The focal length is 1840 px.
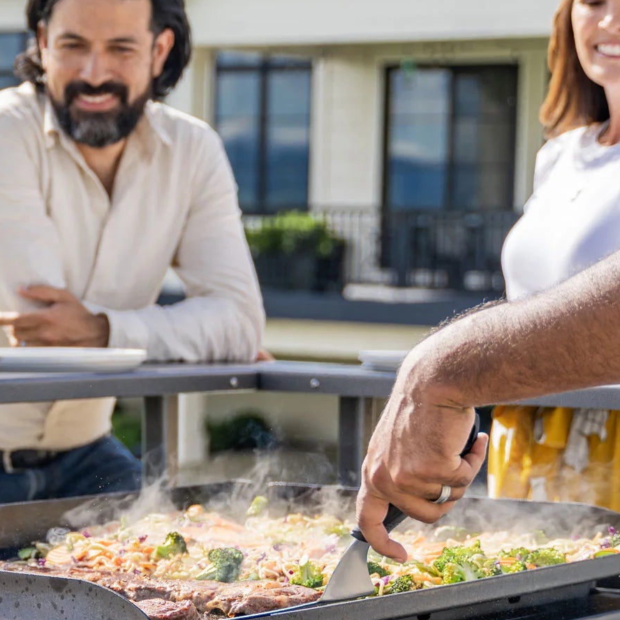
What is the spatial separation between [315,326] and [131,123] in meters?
14.6

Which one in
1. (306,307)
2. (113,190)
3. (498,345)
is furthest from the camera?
(306,307)

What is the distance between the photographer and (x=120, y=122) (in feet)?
12.8

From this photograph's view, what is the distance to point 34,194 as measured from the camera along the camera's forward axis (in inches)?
151

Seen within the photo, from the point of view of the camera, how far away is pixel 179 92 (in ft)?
67.4

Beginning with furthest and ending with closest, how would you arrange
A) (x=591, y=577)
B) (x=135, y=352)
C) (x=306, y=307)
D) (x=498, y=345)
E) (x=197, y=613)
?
(x=306, y=307) > (x=135, y=352) > (x=591, y=577) > (x=197, y=613) > (x=498, y=345)

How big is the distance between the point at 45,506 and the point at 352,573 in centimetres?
75

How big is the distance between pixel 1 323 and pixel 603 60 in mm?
1418

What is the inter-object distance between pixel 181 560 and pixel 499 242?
53.4 ft

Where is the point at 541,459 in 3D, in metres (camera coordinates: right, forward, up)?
(0.47, 3.73, -0.30)

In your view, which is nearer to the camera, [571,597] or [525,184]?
[571,597]

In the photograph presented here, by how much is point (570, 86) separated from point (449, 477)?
239 cm

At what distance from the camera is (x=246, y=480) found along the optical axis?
3.36m

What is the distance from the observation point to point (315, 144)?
20806mm

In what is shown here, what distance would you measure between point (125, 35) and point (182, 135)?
28cm

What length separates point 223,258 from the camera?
405 centimetres

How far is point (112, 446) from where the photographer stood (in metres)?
4.01

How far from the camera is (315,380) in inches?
141

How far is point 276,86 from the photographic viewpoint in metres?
21.4

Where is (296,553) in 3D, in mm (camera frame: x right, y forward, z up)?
(-20, 2683, -356)

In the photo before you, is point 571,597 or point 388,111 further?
point 388,111

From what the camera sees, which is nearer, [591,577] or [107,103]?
[591,577]

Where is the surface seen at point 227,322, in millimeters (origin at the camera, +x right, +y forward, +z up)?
(-170, 3795, -27)
